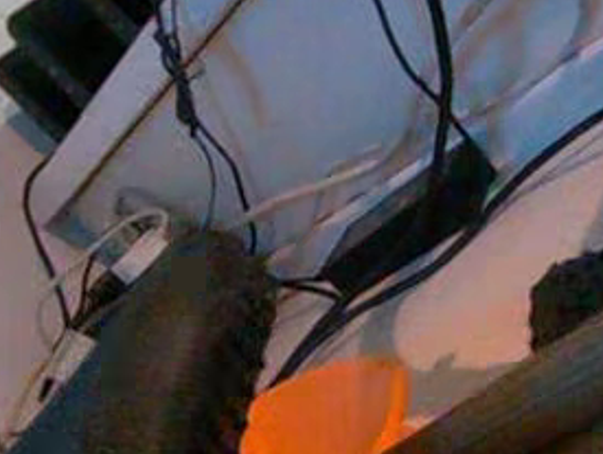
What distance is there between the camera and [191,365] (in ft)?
0.248

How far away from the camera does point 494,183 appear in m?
0.525

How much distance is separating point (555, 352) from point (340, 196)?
0.585 meters

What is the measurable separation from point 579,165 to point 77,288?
56.4cm

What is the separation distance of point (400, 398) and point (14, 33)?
604mm

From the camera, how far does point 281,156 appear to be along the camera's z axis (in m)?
0.673

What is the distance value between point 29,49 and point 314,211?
0.933 feet

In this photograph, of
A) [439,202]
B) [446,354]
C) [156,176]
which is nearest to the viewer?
[446,354]

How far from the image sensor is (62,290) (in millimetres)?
867

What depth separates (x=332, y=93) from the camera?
59.9cm

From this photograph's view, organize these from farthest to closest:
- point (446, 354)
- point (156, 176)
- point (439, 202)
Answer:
point (156, 176) > point (439, 202) > point (446, 354)

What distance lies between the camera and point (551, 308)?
96 mm

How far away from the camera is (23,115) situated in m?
0.935

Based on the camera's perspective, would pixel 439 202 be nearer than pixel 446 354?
No

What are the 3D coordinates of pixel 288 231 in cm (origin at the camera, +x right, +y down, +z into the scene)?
(-1.0, 0.3, 71.6)

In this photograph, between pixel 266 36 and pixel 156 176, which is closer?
pixel 266 36

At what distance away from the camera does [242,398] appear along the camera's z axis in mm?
79

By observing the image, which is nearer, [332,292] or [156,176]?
[332,292]

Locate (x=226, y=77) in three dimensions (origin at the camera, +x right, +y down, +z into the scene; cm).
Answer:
(-5.4, -10.9, 63.6)

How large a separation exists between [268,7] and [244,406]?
513 mm

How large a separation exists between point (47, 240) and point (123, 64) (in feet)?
1.079

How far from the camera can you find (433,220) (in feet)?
1.745

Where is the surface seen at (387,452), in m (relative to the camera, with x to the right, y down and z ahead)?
(0.008, 0.022, 0.084)
